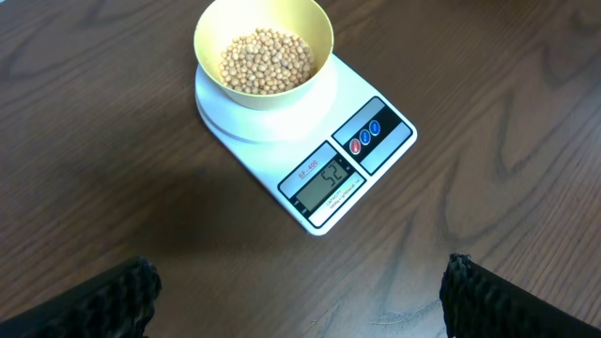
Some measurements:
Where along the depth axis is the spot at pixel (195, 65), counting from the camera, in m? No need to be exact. 0.35 m
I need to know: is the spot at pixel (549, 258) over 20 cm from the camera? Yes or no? yes
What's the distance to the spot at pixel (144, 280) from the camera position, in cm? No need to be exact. 9 cm
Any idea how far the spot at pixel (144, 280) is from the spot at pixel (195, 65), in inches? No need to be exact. 12 in
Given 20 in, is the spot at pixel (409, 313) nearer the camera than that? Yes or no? yes
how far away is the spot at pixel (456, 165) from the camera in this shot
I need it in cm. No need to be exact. 31 cm
